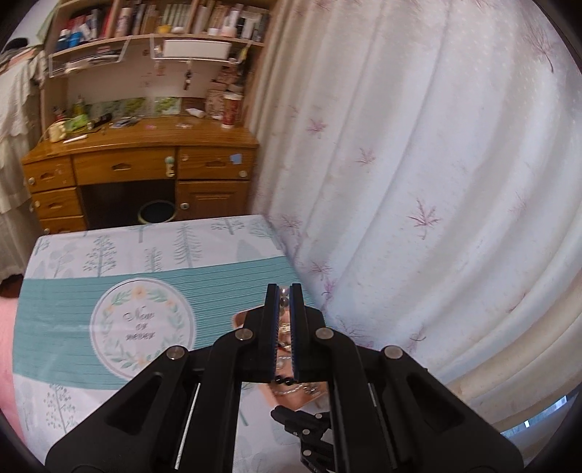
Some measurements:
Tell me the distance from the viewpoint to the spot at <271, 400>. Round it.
roughly 25 cm
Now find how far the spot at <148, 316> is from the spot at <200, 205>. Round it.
roughly 76 cm
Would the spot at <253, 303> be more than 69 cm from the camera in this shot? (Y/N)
N
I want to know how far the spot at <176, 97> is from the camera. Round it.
roughly 106 cm
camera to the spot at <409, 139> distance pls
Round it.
roughly 33 cm
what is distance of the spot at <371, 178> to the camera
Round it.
roughly 47 cm
